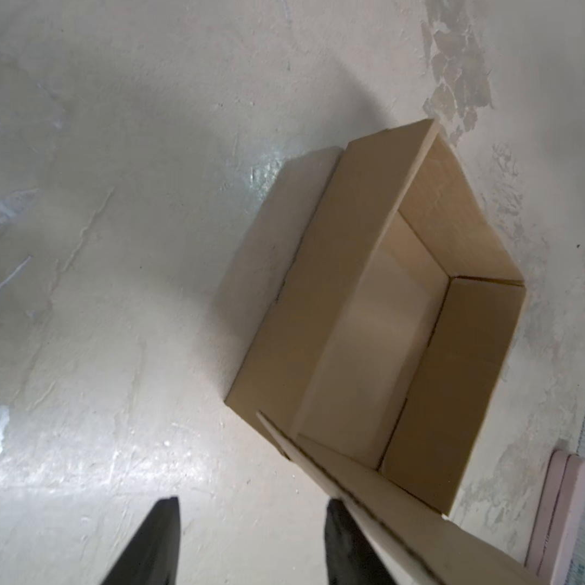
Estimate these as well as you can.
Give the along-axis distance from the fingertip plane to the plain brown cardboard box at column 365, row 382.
13 centimeters or so.
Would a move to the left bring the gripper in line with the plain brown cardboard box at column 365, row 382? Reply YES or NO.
NO
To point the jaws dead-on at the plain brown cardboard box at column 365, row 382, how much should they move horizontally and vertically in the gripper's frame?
Go 7 centimeters right and 6 centimeters down.
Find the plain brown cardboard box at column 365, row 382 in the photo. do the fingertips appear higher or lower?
In the photo, the fingertips appear lower than the plain brown cardboard box at column 365, row 382.
